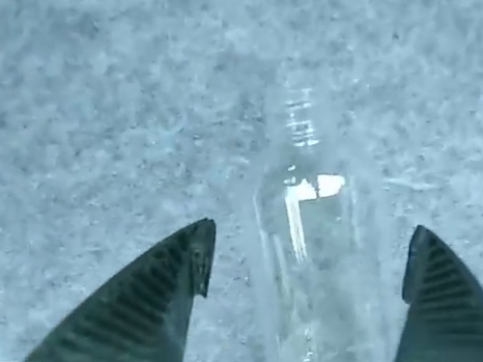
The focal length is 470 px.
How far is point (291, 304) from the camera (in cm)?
15.6
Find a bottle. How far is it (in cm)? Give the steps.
Location: (315, 268)
Endpoints: (251, 234), (379, 226)
Size in pixels = √((379 − 251)² + (234 − 226)²) = 128 px
Physical size ≈ 4.2 cm
Distance = focal length × physical size ÷ size in pixels = 470 × 4.2 ÷ 128 = 15.4 cm
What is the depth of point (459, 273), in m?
0.10
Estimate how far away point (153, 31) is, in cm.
13.8
